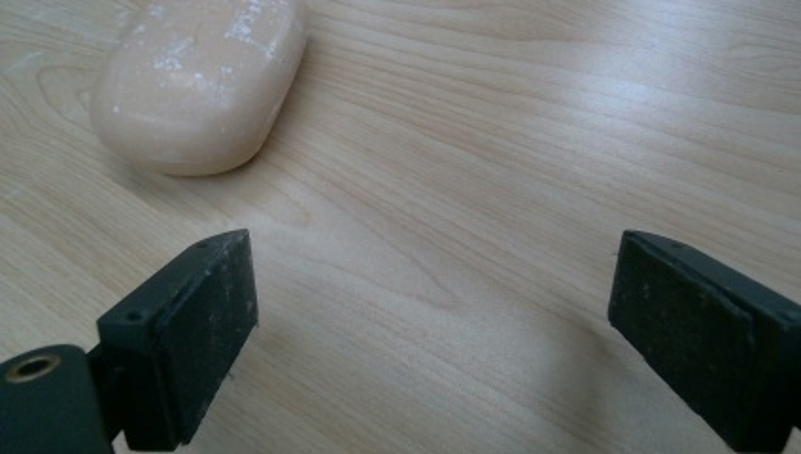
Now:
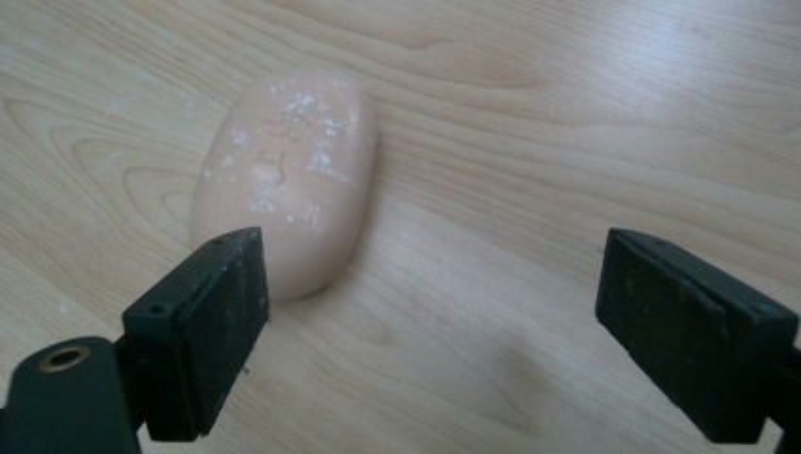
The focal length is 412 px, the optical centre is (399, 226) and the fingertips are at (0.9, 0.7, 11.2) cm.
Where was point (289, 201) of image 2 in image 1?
[199, 61]
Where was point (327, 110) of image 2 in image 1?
out of view
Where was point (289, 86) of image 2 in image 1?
out of view
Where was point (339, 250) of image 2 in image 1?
[253, 117]
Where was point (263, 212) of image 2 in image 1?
[169, 69]
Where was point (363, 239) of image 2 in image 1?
[284, 127]
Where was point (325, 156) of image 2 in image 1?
[246, 27]
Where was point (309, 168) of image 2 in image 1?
[226, 35]
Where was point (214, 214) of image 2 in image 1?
[116, 72]
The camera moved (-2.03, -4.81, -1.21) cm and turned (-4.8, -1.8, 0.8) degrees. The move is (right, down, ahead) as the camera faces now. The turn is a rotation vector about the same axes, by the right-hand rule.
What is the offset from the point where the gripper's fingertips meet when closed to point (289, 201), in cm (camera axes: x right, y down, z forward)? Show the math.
Match in image 1: (199, 61)
Lens distortion: small
With the camera's turn undone = (199, 61) rotated by (4.8, 1.8, -0.8) degrees = (205, 25)
Parallax in y = 25 - 201 = -176 px
Pixels from centre = 25 - 226 = -201 px
Depth = (focal length × move down - pixels from centre × move ahead) / parallax = (412 × (-4.81) - (-201) × (-1.21)) / (-176) = (-1981.72 - 243.21) / (-176) = -2224.93 / (-176) = 12.6 cm
Right of the camera = (x - centre x) × depth / focal length = (289 - 399) × 12.6 / 412 = -3.4 cm
Down from the camera = (y - centre y) × depth / focal length = (201 - 226) × 12.6 / 412 = -0.8 cm
From the fingertips = (right, down, depth) - fingertips = (-3.4, -0.8, 12.6) - (0.9, 0.7, 11.2) = (-4.3, -1.5, 1.4) cm
Between the fingers? no
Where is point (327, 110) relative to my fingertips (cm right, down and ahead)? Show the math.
Match in image 1: out of view, so can't triangulate
Depth by eye ≈ 14.2 cm
Right of the camera = (x - centre x) × depth / focal length = (327 - 399) × 14.2 / 412 = -2.5 cm
Down from the camera = (y - centre y) × depth / focal length = (110 - 226) × 14.2 / 412 = -4.0 cm
From the fingertips = (right, down, depth) - fingertips = (-2.5, -4.0, 14.2) - (0.9, 0.7, 11.2) = (-3.4, -4.7, 3.0) cm
Between the fingers? no
